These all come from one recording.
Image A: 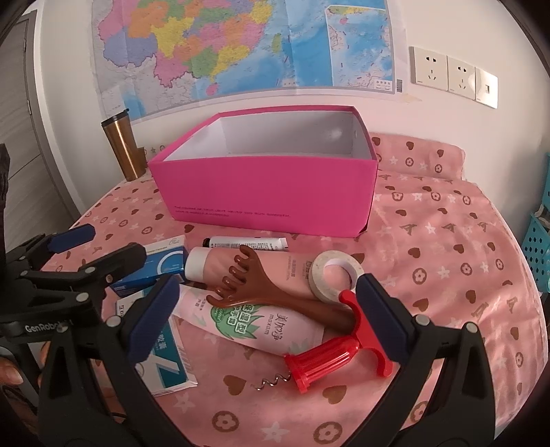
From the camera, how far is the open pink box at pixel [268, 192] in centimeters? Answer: 23.3
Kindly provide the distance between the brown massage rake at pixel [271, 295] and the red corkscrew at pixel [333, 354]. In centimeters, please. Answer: 7.3
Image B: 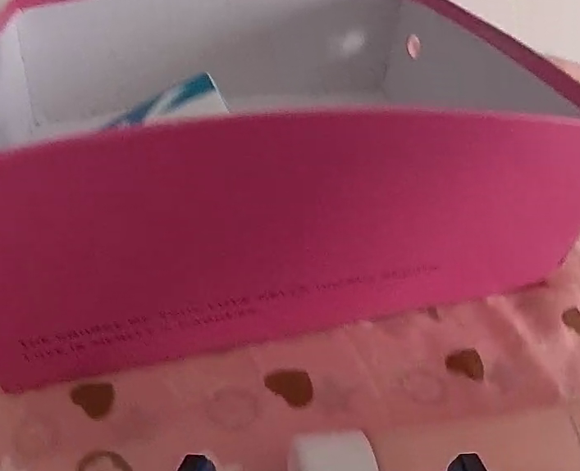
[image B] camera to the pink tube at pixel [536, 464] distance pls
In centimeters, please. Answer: 14.6
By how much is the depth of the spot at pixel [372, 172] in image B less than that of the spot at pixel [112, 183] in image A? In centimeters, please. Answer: 68.1
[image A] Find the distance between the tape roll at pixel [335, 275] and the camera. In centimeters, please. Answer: 19.6
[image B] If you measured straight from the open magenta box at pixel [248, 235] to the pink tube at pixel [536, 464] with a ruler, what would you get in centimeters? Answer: 12.8
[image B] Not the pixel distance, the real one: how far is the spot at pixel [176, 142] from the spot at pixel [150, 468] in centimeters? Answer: 11.1
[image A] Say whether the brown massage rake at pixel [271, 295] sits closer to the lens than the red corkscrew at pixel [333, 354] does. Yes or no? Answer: No.
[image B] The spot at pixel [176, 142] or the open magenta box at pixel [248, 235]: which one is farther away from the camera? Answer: open magenta box at pixel [248, 235]
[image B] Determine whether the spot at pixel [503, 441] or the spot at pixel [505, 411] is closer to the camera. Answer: spot at pixel [503, 441]
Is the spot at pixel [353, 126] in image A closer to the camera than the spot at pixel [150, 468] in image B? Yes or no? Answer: No.
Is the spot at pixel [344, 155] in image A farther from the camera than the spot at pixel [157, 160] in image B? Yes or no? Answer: Yes.
